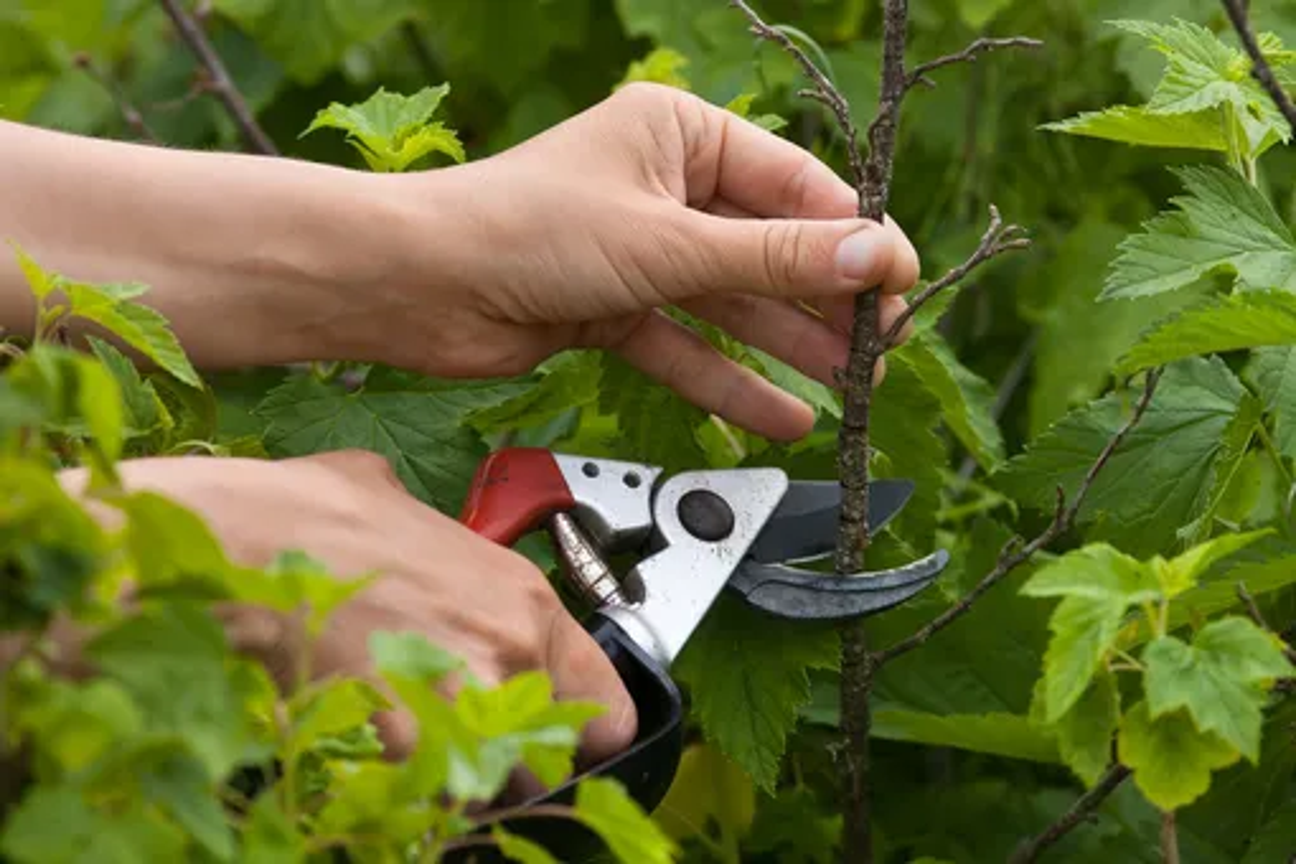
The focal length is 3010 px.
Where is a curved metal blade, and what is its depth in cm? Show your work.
Position in the image: (832, 588)
Opposite edges: (730, 588), (938, 575)
Size in the image = sqrt((938 - 730)**2 + (588 - 575)**2) = 208 px
True size ~ 5.7 cm
Distance from the camera = focal length * true size / size in the image = 3010 * 5.7 / 208 = 82.5 cm
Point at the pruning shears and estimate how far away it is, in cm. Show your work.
Position in the image: (679, 565)
Opposite edges: (461, 519), (933, 580)
Size in the image = sqrt((933 - 461)**2 + (580 - 519)**2) = 476 px
True size ~ 12.9 cm
Distance from the camera = focal length * true size / size in the image = 3010 * 12.9 / 476 = 81.6 cm
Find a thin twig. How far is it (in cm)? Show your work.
Position in the image: (1035, 545)
Opposite edges: (875, 669), (1160, 369)
Size in the image = sqrt((1160 - 875)**2 + (669 - 369)**2) = 414 px
True size ~ 11.4 cm
Distance from the camera = focal length * true size / size in the image = 3010 * 11.4 / 414 = 82.9 cm
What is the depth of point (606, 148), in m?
0.833
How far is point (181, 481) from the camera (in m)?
0.678
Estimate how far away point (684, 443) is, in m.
0.888
